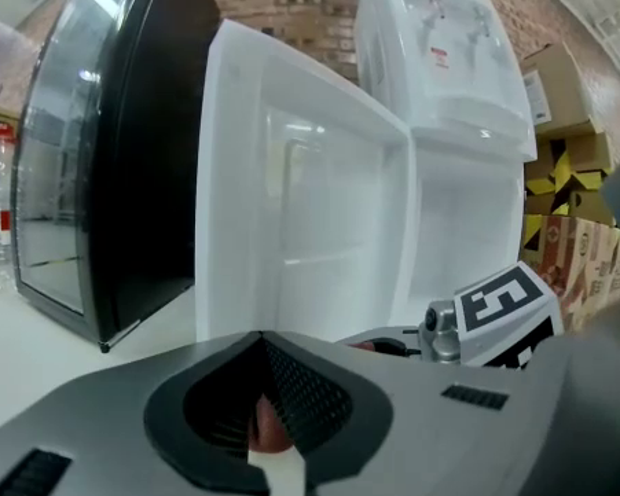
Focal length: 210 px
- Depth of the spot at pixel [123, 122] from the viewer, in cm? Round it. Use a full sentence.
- The spot at pixel [123, 122] appears at a camera distance of 22 cm.
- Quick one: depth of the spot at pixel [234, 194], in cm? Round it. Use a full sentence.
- The camera sees the spot at pixel [234, 194] at a depth of 12 cm.
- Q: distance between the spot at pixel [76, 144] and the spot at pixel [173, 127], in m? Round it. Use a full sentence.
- Taking depth into account, the spot at pixel [76, 144] and the spot at pixel [173, 127] are 0.22 m apart.
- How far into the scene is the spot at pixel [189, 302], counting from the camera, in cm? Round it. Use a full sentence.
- From the viewpoint of this photo, the spot at pixel [189, 302] is 43 cm away.
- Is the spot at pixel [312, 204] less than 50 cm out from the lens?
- yes
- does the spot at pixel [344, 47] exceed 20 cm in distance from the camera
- yes
